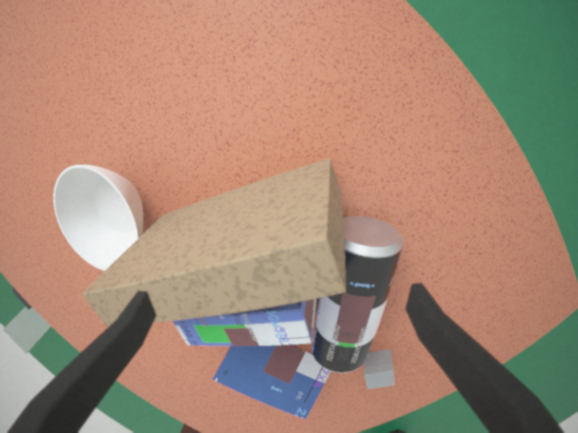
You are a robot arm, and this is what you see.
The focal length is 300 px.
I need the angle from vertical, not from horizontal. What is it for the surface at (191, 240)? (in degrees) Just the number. 0
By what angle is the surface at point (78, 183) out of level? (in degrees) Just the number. 61
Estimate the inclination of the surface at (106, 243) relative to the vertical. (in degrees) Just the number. 30
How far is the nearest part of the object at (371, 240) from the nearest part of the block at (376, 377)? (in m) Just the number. 0.031
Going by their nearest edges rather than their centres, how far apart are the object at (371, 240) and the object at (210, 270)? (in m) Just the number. 0.014
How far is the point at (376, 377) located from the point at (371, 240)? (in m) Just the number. 0.173
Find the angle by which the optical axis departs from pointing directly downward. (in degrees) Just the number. 27
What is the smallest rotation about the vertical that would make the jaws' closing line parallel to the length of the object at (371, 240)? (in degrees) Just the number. 85
